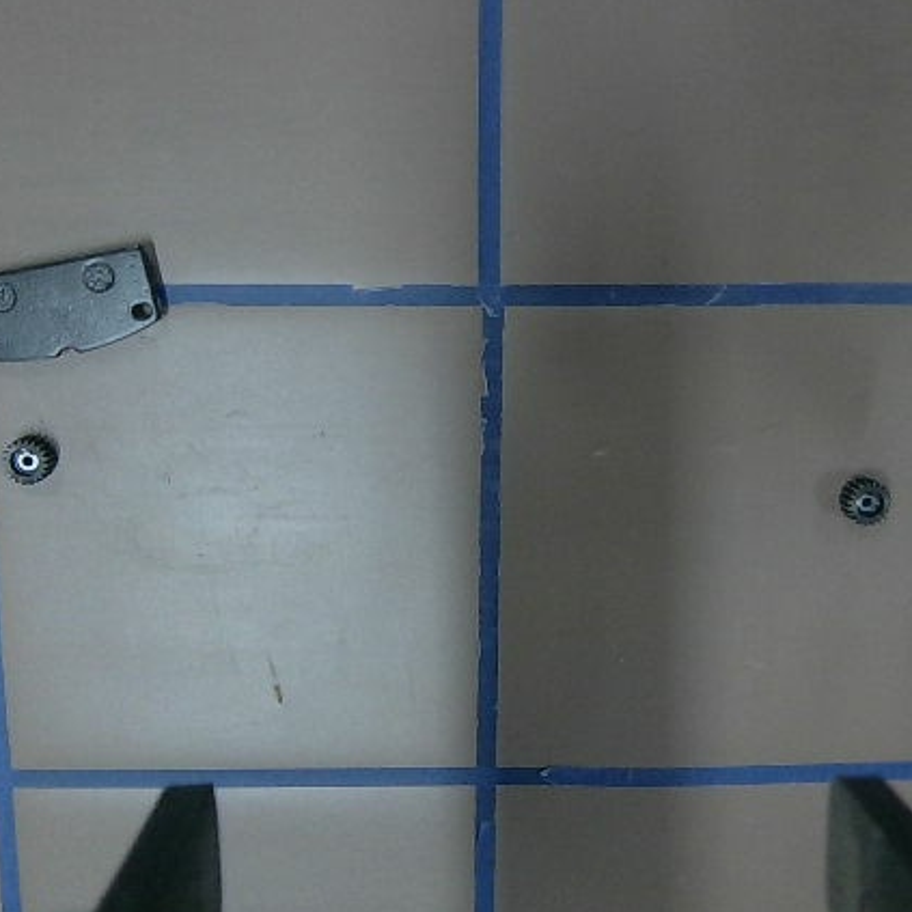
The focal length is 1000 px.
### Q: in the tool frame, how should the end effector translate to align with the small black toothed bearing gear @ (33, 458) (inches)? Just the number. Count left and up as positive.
[+7.9, +0.6]

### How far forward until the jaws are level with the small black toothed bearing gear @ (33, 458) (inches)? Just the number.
11.9

